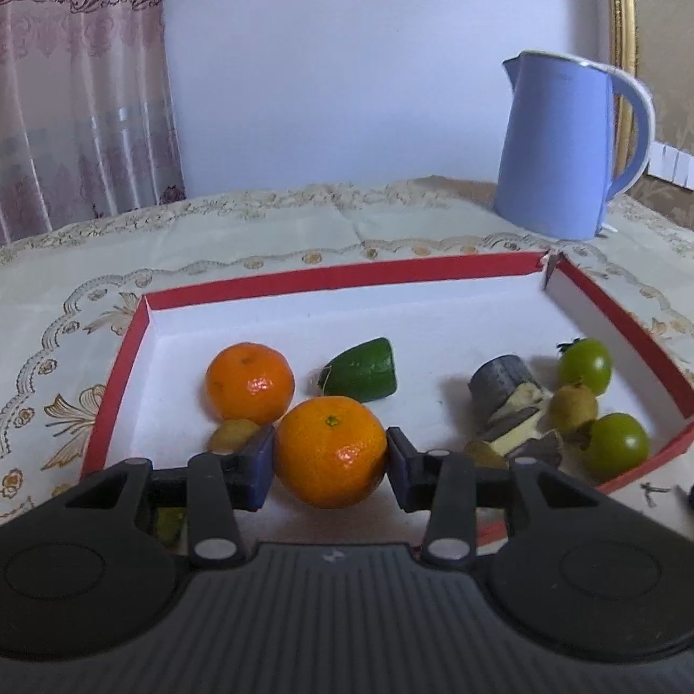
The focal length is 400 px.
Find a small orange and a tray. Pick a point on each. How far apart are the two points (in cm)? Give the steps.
Small orange: at (247, 379), depth: about 17.8 cm
Tray: at (449, 314), depth: about 26.9 cm
Difference across the image: about 12.5 cm
Depth difference = 26.9 - 17.8 = 9.1 cm
Straight-line distance = sqrt(difference across the image^2 + depth difference^2) = sqrt(12.5^2 + 9.1^2) = 15.5 cm
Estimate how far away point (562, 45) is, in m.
0.655
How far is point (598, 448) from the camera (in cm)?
15.0
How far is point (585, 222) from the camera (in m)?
0.405
